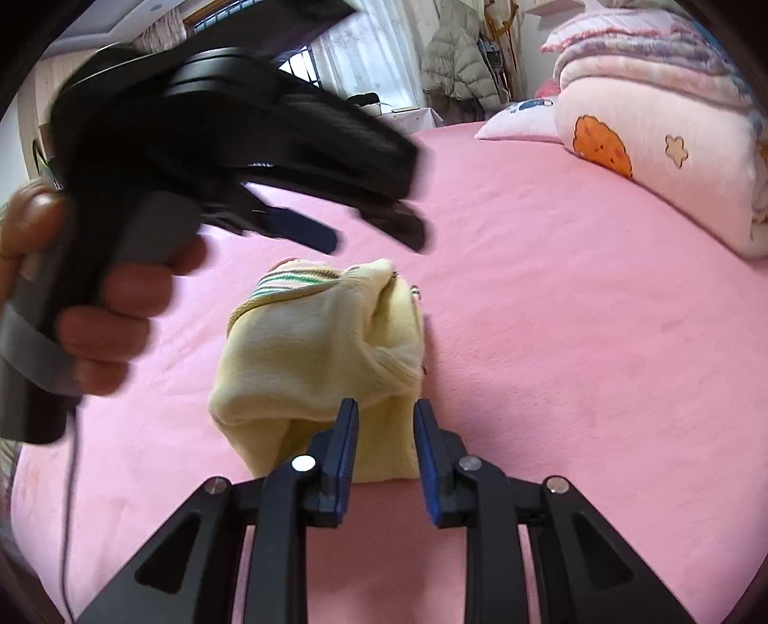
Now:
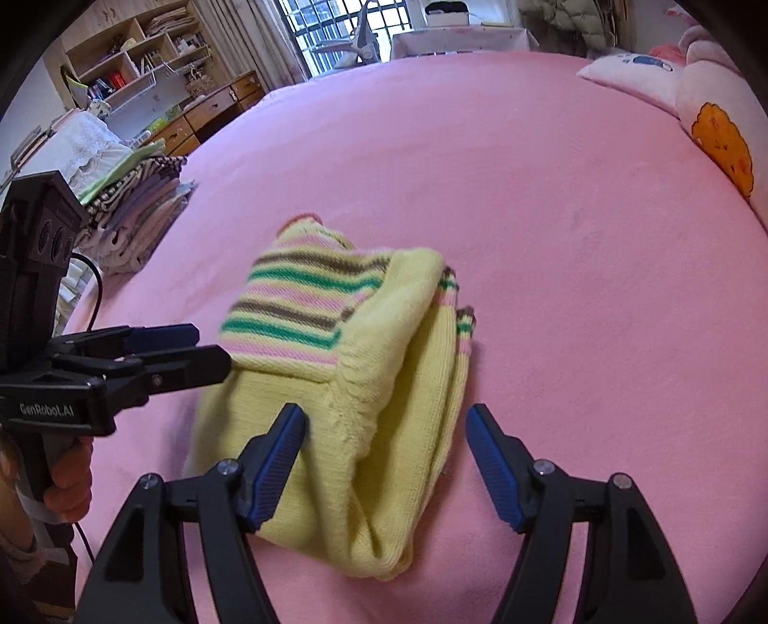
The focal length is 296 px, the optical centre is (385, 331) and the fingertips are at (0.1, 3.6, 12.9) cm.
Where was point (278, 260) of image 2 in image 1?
[283, 273]
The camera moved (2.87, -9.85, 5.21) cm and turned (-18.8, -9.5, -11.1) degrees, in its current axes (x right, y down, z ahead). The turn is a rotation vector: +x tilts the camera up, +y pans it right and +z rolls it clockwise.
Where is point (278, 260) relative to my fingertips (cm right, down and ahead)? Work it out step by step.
Match in image 1: (283, 273)
Lens distortion: small
Without the rotation = (283, 273) rotated by (18.8, 9.5, 11.1) degrees = (349, 150)
Disparity in y = 150 - 260 = -110 px
Pixels from centre = 150 - 331 = -181 px
Depth = (focal length * move down - pixels from centre * move ahead) / disparity = (296 * (-9.85) - (-181) * 5.21) / (-110) = (-2915.6 - (-943.01)) / (-110) = -1972.59 / (-110) = 17.9 cm
Right of the camera ≈ -7.0 cm
Down from the camera ≈ -4.6 cm
Offset = (right, down, depth) - fingertips = (-7.0, -4.6, 17.9) - (0.1, 3.6, 12.9) = (-7.1, -8.2, 5.0) cm
Would closing now pinch that exact spot? no
